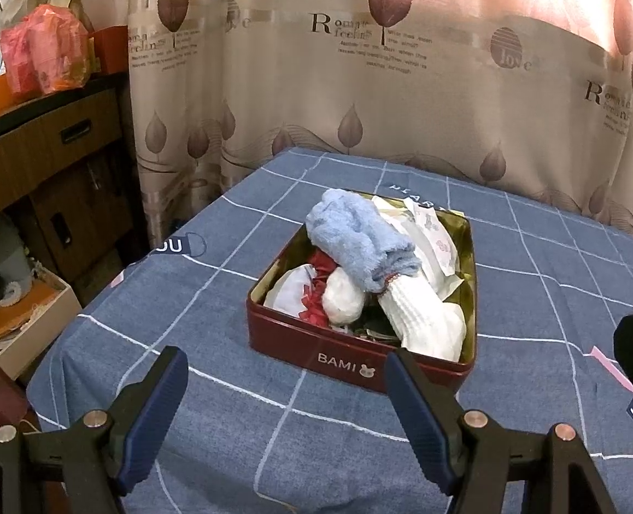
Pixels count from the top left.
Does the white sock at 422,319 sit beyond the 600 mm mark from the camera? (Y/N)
N.
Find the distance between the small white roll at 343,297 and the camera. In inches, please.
10.3 in.
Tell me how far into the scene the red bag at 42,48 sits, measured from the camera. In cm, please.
43.9 cm.
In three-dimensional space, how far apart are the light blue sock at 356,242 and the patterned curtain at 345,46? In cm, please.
46.8 cm.
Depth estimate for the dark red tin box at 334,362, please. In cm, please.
23.6 cm.
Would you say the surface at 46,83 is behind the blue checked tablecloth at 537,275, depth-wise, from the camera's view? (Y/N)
Y.
